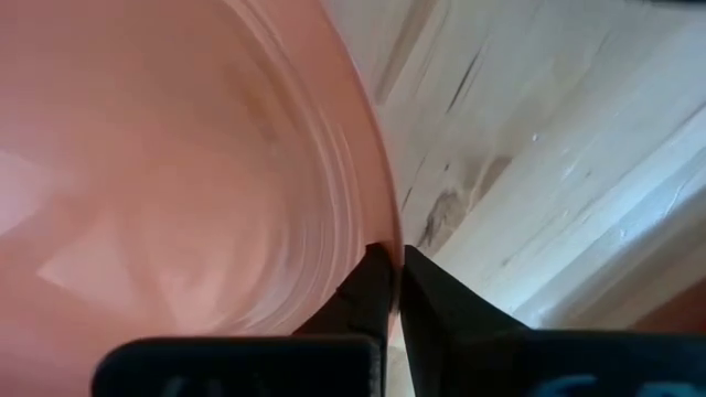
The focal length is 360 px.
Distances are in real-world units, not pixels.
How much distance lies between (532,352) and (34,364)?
0.711 feet

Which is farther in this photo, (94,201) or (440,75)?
(94,201)

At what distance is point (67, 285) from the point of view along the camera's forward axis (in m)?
0.150

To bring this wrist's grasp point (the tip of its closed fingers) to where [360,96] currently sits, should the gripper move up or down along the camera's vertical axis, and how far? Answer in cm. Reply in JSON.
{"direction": "up", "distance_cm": 4.9}

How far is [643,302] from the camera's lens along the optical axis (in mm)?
140

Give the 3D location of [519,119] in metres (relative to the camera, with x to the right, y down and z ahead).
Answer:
(0.047, -0.024, 0.105)

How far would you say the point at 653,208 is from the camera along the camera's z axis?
117 millimetres

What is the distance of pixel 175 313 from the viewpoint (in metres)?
0.157

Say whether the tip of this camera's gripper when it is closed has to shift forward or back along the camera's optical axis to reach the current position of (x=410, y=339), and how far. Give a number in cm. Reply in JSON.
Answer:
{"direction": "back", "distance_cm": 2.5}

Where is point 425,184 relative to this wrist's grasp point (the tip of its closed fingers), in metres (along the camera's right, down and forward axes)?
(0.011, -0.023, 0.011)

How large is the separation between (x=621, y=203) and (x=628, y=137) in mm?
24

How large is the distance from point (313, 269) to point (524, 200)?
0.081 m

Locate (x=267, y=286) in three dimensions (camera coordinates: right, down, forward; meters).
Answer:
(-0.038, 0.036, 0.147)

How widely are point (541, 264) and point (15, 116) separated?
7.40 inches

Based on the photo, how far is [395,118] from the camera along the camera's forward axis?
108 mm

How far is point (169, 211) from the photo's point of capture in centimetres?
13.4

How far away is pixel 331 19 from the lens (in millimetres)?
96

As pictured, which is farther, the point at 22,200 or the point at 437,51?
the point at 22,200

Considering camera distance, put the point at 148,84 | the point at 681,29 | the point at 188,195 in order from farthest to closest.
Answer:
the point at 188,195, the point at 148,84, the point at 681,29

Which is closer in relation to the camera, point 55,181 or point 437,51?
point 437,51

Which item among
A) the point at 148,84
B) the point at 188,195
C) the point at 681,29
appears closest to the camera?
the point at 681,29

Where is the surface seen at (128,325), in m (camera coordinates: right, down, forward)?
(-0.105, 0.057, 0.160)

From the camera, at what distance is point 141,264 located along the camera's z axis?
147mm

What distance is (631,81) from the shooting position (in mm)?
96

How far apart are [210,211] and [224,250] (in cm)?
1.8

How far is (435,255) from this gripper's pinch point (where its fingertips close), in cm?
3.3

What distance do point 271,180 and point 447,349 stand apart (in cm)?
8.5
